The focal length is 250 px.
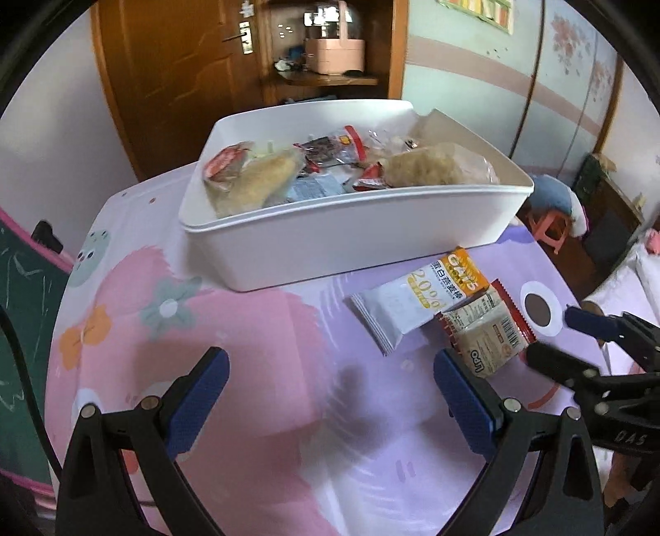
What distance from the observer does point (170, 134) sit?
103.9 cm

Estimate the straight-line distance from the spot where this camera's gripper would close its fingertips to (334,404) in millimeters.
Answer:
60

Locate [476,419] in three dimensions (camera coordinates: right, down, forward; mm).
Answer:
(50, 47, 65)

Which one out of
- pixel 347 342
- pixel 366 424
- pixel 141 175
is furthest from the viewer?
pixel 141 175

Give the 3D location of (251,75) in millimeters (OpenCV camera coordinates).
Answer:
(-392, -1041, 936)

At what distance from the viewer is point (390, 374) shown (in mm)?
172

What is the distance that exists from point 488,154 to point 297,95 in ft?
4.112

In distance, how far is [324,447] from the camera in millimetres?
142

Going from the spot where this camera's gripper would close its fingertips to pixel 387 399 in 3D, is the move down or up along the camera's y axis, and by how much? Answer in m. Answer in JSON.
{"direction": "down", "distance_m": 0.050}

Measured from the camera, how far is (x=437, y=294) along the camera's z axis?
190mm

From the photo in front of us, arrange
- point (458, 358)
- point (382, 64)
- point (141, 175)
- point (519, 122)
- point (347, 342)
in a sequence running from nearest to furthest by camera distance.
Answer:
point (458, 358) < point (347, 342) < point (382, 64) < point (519, 122) < point (141, 175)

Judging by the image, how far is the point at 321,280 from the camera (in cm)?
22.2

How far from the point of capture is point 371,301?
19.0 centimetres

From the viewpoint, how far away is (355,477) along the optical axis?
129 millimetres

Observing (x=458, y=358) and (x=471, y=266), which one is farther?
(x=471, y=266)

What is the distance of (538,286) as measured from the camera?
0.694ft

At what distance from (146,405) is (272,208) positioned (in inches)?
4.88

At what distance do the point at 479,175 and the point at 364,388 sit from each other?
0.188 metres

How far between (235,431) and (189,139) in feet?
4.908

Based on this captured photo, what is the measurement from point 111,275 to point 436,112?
501mm

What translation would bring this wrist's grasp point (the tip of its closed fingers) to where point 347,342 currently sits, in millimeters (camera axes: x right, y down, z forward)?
(15, 13, 58)

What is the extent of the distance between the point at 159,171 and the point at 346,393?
1.632 metres

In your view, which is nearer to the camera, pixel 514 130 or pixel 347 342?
pixel 347 342

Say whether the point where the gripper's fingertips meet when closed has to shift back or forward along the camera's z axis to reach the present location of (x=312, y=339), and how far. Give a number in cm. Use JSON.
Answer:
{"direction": "forward", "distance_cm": 6.0}

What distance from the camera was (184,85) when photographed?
2.805 ft

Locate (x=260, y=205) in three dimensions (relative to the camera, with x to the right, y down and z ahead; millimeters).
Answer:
(-62, -67, 218)

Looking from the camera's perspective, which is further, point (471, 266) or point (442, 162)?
point (471, 266)
